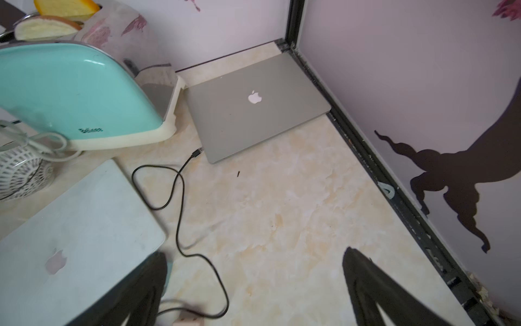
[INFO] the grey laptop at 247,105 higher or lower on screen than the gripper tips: higher
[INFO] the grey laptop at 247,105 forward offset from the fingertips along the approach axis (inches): 15.7
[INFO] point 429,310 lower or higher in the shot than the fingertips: lower
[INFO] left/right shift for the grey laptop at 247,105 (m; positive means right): -0.025
